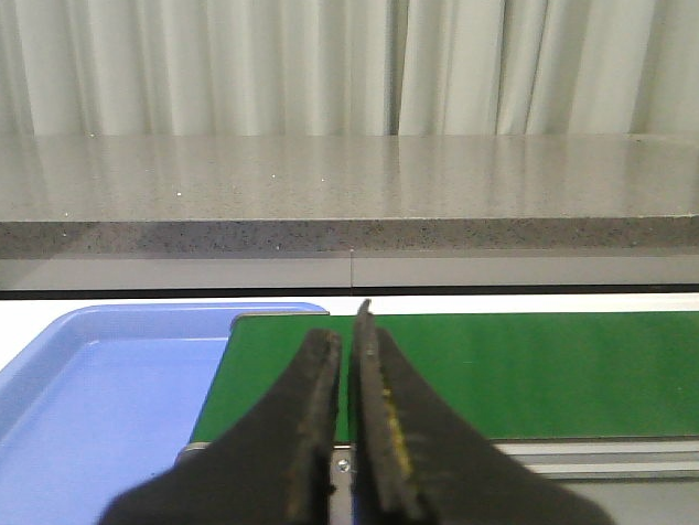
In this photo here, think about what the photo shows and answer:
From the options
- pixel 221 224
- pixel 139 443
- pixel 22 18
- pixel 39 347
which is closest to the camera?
pixel 139 443

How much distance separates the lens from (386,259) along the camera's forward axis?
2.027 ft

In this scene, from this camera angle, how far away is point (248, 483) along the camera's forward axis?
0.062 meters

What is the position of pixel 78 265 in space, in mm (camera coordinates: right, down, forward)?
(-307, 3, 618)

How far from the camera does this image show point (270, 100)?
1.058 meters

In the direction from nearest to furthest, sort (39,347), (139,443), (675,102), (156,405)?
(139,443)
(156,405)
(39,347)
(675,102)

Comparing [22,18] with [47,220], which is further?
[22,18]

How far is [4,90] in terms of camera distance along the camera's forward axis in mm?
1051

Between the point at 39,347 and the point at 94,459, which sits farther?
the point at 39,347

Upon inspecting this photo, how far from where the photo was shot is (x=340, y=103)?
1.058 m

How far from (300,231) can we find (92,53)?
0.704 metres

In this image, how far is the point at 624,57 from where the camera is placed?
105.3cm

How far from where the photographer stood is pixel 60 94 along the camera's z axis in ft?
3.460

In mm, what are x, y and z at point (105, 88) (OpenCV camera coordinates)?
(-477, -339, 1049)

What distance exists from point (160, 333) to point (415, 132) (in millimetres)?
717

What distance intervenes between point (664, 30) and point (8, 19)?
4.099 feet

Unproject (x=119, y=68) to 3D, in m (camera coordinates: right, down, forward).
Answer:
(-0.442, -0.373, 1.032)

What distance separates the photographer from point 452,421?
0.254 ft

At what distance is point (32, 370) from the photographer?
45.4cm

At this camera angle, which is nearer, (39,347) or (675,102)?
(39,347)

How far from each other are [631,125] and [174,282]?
38.93 inches

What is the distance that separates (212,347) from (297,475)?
0.479m

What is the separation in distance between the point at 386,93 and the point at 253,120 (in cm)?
27.2
